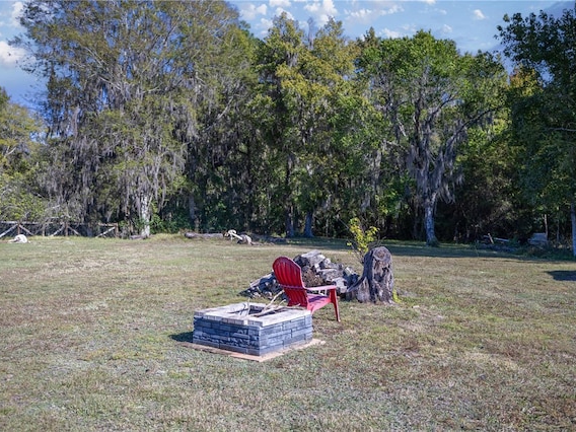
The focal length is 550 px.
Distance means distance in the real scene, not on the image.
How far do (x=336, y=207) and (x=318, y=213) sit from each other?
9.60ft

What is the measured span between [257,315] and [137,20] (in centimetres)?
2372

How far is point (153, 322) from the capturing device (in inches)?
273

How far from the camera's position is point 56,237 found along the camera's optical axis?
79.8ft

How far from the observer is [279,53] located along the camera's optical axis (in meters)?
28.4

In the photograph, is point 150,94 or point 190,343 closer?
point 190,343

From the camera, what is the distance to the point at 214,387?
14.4 feet

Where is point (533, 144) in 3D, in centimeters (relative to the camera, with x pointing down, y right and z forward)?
(-242, 831, 1841)

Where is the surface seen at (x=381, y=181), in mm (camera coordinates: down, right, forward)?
(-1721, 4617, 26849)

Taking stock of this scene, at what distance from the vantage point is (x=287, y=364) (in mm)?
5078

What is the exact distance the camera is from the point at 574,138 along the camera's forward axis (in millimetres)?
17932

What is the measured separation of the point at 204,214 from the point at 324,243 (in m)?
9.45

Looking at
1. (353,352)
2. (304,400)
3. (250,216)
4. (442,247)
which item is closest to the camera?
(304,400)

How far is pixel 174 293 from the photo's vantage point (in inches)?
368

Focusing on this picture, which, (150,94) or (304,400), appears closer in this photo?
(304,400)

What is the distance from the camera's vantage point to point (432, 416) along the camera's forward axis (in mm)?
3799

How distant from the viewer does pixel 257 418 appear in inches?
148

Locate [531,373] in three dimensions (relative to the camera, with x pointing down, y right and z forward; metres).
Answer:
(1.39, 2.16, 4.82)

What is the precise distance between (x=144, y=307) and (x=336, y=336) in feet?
10.4

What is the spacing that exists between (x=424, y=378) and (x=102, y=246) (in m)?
17.4

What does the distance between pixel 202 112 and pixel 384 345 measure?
2518 cm

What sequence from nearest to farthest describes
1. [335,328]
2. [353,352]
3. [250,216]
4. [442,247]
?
[353,352] < [335,328] < [442,247] < [250,216]

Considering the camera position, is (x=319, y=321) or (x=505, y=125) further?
(x=505, y=125)
